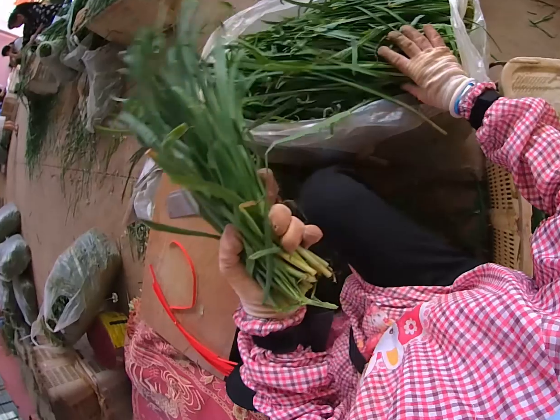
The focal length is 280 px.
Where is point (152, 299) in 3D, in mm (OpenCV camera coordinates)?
(-422, 285, 802)

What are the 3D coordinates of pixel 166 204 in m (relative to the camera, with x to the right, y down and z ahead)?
(-0.333, -0.013, 0.766)

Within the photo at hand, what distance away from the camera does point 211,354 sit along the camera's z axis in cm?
69.8

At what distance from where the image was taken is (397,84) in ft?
1.367

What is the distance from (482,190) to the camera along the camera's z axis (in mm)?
681

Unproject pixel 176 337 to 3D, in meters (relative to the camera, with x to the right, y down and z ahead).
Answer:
(-0.335, 0.389, 0.763)

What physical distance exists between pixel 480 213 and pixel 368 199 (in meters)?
0.530

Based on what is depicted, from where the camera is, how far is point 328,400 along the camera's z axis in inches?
13.51

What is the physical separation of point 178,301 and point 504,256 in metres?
0.906

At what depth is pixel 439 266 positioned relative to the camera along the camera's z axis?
0.377 m

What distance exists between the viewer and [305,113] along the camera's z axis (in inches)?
19.65

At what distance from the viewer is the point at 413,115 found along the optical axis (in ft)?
1.351

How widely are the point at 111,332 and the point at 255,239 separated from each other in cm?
142.3

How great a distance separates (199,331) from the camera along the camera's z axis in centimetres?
71.6

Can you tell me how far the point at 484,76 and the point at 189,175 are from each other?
1.417 ft

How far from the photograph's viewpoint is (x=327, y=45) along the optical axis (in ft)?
1.475
